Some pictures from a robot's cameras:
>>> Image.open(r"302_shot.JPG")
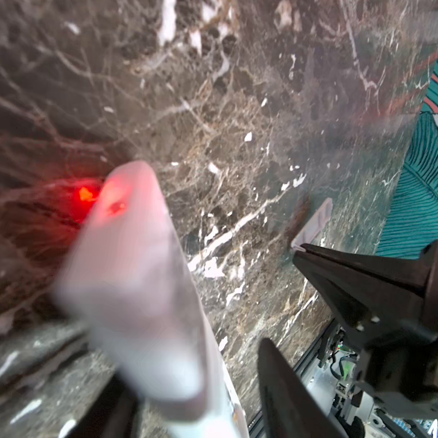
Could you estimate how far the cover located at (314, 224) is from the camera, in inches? Approximately 9.3 inches.
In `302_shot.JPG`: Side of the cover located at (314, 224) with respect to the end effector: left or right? Right.
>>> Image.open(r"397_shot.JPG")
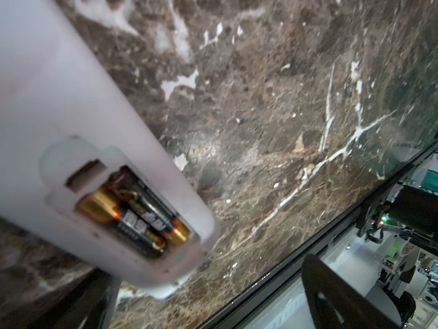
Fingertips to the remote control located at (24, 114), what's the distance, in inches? Approximately 3.6 inches.
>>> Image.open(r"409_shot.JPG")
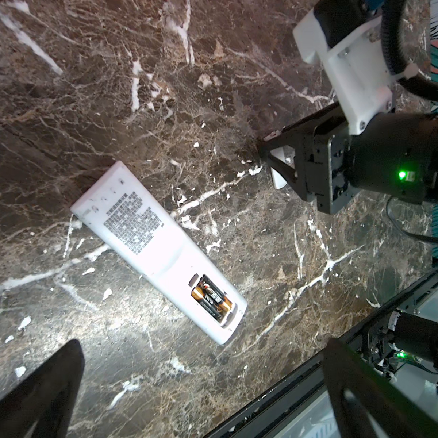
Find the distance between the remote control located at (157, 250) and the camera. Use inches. Approximately 7.8 inches.
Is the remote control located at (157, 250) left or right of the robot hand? Left.
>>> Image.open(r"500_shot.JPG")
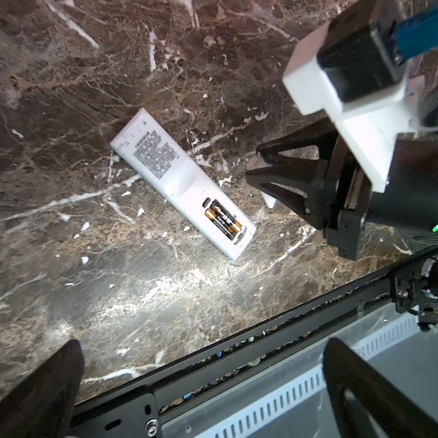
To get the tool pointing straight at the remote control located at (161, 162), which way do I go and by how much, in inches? Left: 1.5 inches / up: 0.7 inches.
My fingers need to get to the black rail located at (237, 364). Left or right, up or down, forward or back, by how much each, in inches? Right: 1.9 inches / down: 8.5 inches / forward: 5.4 inches.
